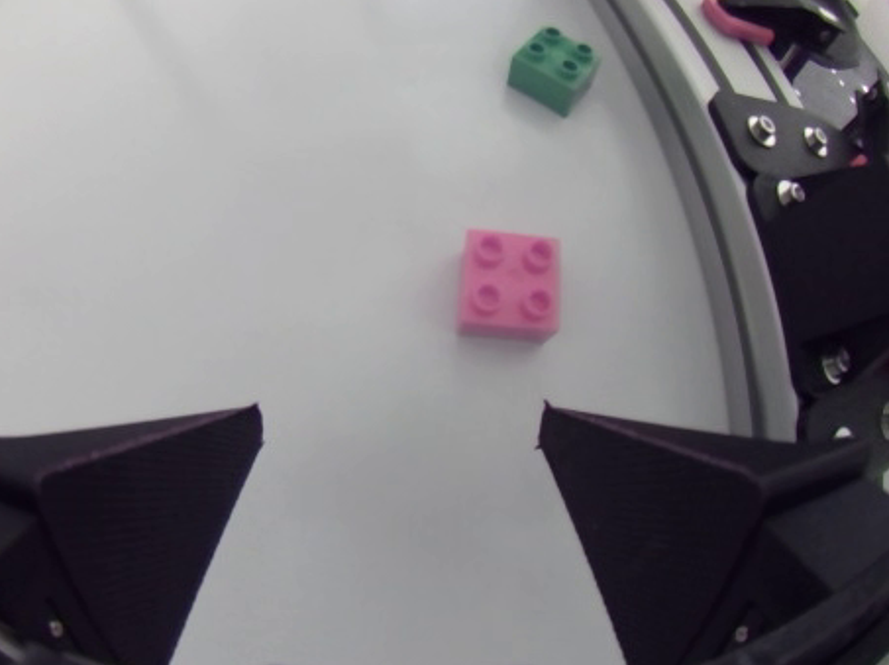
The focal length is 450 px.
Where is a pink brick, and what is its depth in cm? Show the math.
Pixel: (511, 283)
Endpoints: (505, 336), (516, 234)
Apparent size = √((516 − 505)² + (336 − 234)²) = 103 px
Physical size ≈ 3.3 cm
Depth = focal length × physical size / apparent size = 450 × 3.3 / 103 = 14.4 cm
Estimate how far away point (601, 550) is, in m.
0.072
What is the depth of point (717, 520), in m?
0.043
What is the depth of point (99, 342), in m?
0.159
